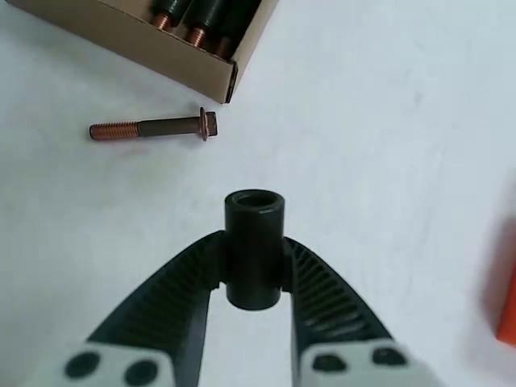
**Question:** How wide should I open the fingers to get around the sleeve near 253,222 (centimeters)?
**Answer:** Maybe 2.3 cm.

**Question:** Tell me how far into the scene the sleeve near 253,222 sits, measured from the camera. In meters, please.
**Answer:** Approximately 0.120 m.

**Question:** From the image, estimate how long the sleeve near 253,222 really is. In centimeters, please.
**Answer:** 4.4 cm or so.

